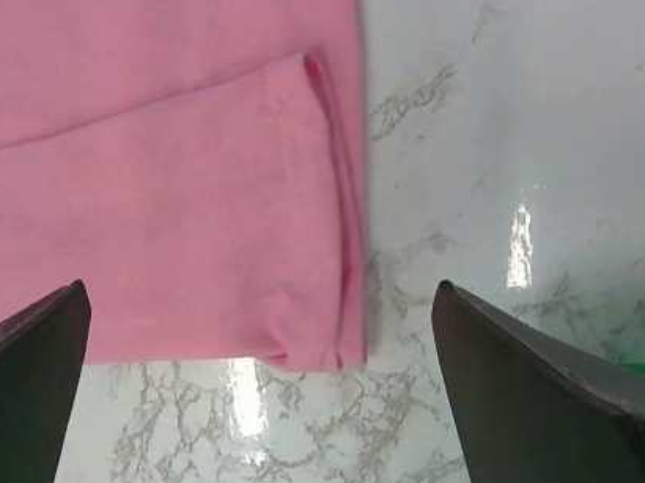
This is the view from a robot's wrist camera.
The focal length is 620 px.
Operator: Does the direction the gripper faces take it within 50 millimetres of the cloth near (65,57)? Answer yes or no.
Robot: no
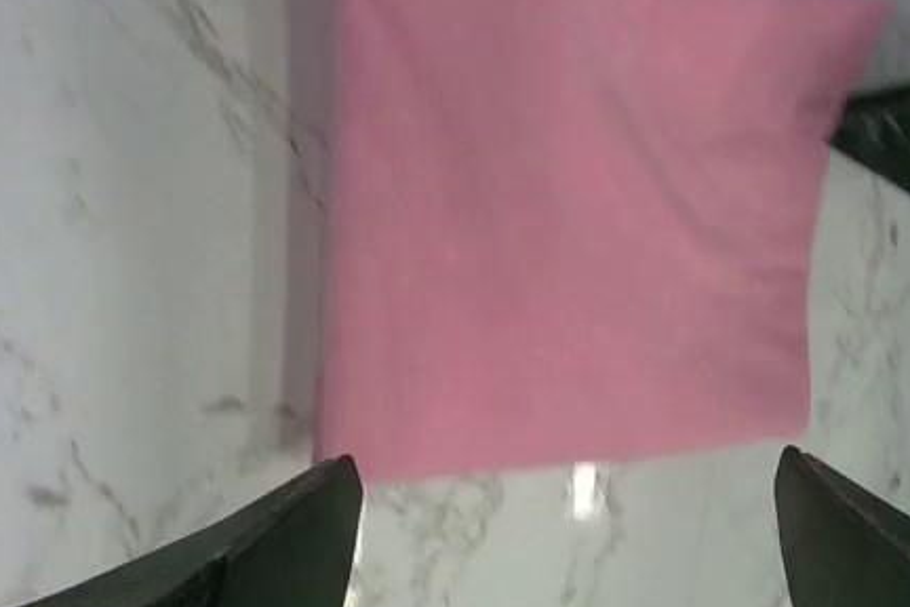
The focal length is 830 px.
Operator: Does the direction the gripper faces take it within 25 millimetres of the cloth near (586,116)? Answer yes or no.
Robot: no
